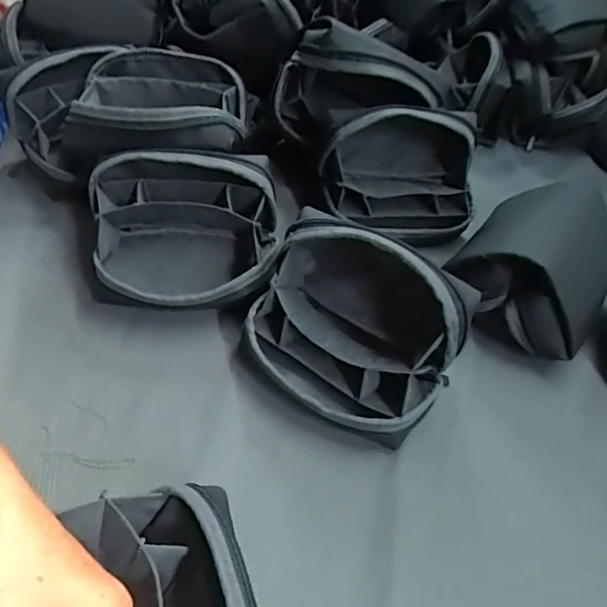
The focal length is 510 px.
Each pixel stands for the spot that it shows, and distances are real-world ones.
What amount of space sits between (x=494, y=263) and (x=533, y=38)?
0.47m

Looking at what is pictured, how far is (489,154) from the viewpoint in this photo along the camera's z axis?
2.413ft

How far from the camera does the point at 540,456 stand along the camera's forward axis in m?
0.41

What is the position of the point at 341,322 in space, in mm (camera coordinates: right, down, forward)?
(33, 16, 439)

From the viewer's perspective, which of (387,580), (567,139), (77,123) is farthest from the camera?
(567,139)

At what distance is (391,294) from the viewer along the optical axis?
465 millimetres

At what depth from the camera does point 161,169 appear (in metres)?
0.47

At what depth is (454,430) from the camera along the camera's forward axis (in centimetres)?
41.8

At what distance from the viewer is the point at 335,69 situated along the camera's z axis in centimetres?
50.2

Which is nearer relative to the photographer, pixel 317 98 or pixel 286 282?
pixel 286 282

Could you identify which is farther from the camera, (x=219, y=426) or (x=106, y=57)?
(x=106, y=57)

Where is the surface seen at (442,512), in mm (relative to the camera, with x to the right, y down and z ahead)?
(102, 154, 373)

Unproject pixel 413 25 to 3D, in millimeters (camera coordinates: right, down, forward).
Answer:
(177, -445, 812)

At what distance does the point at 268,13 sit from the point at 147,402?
19.04 inches

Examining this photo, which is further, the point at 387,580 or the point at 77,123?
the point at 77,123

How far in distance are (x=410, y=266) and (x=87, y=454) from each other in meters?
0.28

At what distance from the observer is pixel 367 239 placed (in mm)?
367

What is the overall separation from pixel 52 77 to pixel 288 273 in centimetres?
39.7

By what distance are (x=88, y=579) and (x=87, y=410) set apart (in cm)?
21.9

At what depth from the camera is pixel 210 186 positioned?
1.593 ft

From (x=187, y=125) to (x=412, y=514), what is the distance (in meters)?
0.39

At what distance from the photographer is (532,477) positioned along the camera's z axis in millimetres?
399

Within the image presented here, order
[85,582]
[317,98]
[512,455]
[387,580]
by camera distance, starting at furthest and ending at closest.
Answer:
1. [317,98]
2. [512,455]
3. [387,580]
4. [85,582]
